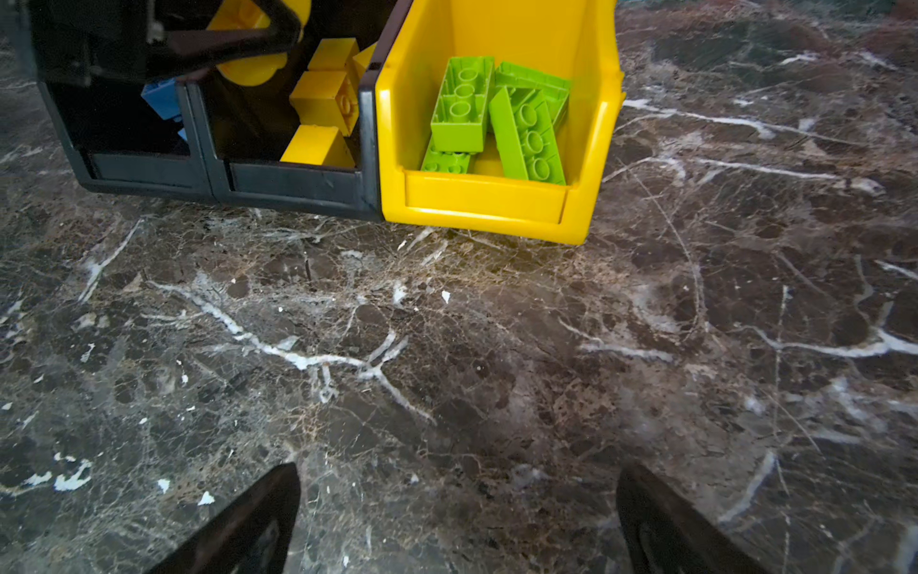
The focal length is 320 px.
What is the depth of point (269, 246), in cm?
23.5
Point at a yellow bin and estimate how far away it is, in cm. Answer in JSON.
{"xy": [552, 37], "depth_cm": 24.4}
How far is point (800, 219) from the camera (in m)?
0.200
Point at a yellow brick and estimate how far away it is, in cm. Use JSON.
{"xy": [323, 96], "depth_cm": 24.2}
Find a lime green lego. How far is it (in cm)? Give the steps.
Position in the image: (466, 88)
Edges: (437, 99), (487, 107)
Span in the image = √((487 − 437)² + (107 − 99)²) = 51 px
Physical span ≈ 3.2 cm
Depth = focal length × physical span ÷ span in the image = 320 × 3.2 ÷ 51 = 20.1 cm
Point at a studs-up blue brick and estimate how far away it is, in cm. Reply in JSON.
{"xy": [160, 94], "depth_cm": 24.5}
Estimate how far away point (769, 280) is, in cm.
18.6
